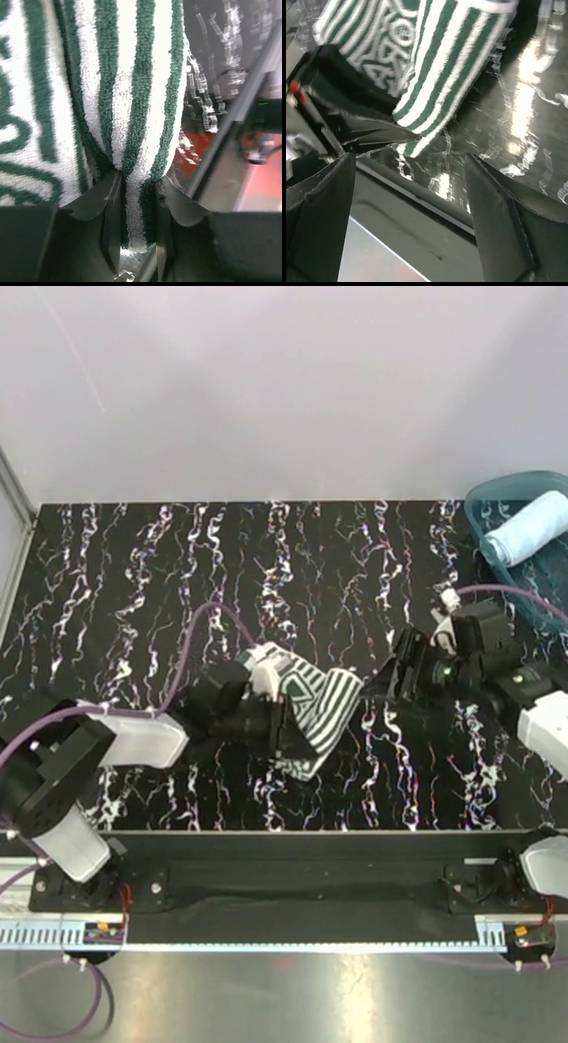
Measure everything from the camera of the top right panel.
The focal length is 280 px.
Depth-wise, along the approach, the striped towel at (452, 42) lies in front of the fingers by 0.10 m.
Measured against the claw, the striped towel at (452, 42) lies right.
